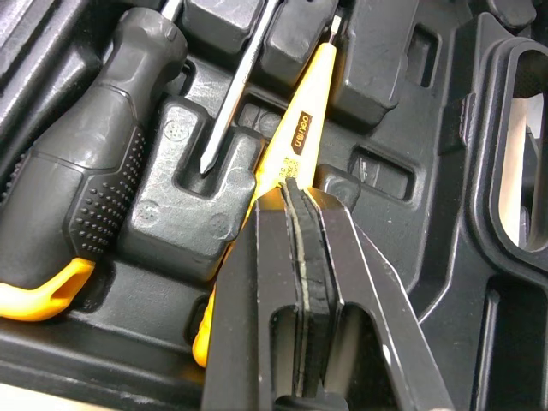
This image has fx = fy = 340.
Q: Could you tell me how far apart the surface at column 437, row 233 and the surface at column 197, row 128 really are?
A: 9.3 centimetres
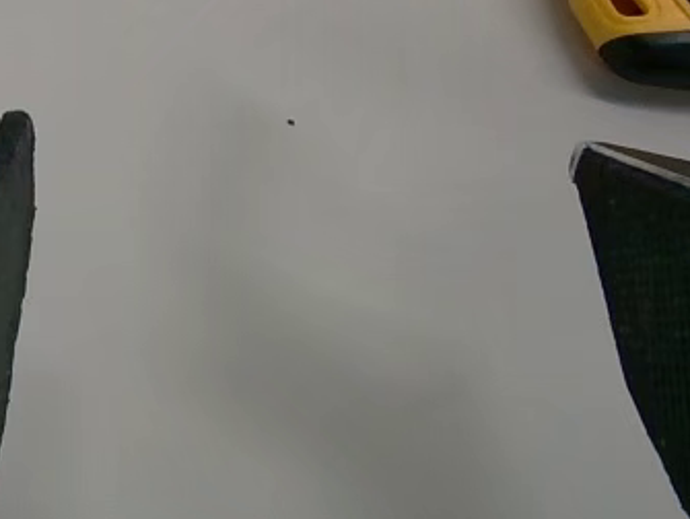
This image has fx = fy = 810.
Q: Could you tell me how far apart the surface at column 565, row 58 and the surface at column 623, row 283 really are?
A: 8.0 centimetres
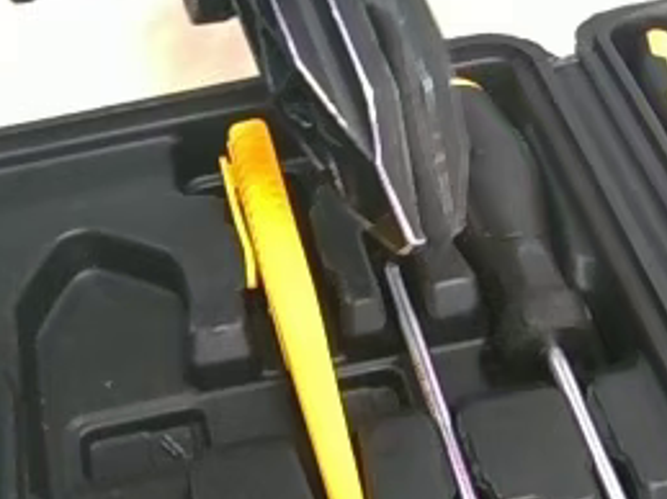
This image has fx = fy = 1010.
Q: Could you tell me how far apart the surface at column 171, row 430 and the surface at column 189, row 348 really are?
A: 1.9 centimetres
